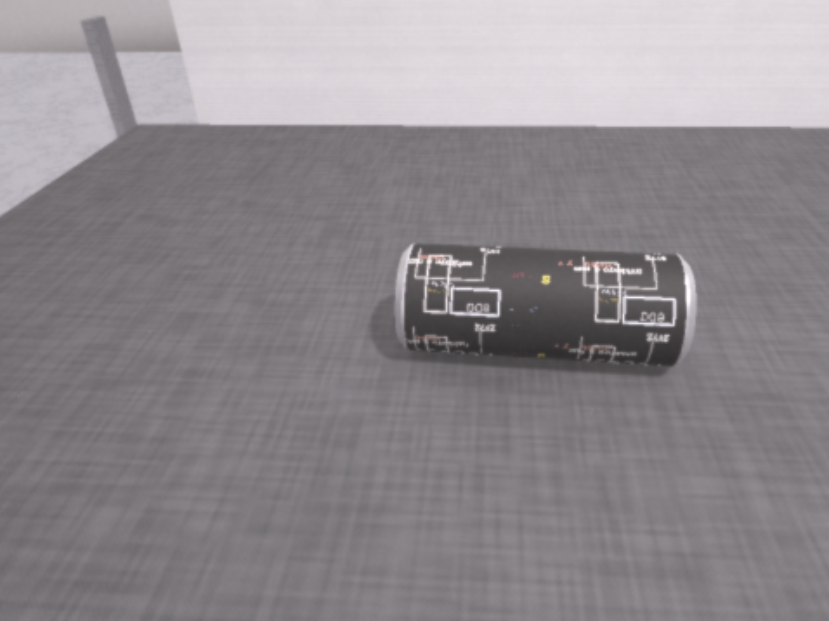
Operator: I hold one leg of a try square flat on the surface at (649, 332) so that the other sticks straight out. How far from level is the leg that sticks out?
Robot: 12 degrees
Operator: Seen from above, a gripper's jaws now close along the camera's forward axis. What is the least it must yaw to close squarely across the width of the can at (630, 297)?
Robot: 10 degrees
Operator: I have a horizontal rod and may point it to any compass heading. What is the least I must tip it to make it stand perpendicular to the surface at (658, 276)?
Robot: 69 degrees
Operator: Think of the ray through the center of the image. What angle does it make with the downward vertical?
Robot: 55 degrees
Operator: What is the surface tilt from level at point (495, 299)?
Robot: 54 degrees
